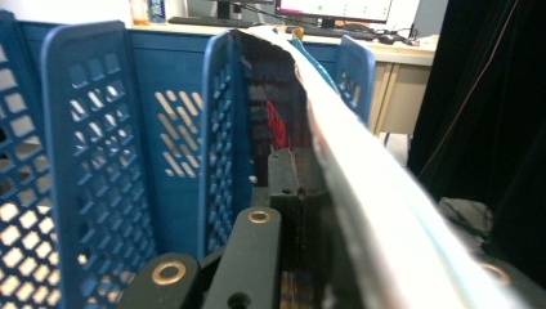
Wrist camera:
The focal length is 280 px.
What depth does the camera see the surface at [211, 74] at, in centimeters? 14.8 cm
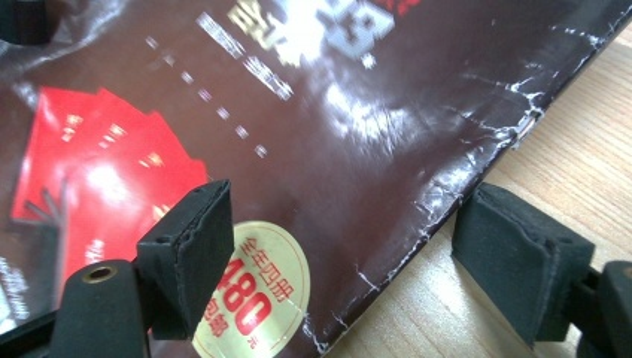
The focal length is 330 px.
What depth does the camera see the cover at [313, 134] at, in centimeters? 10.2 cm
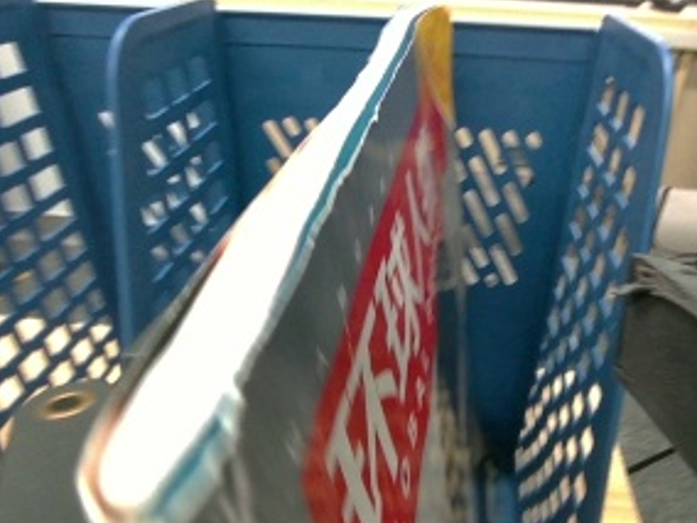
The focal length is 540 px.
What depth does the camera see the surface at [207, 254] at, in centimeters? 24.6 cm
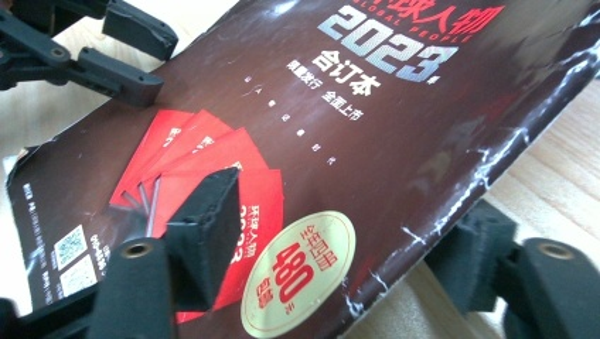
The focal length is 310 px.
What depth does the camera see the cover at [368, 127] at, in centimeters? 10.8 cm
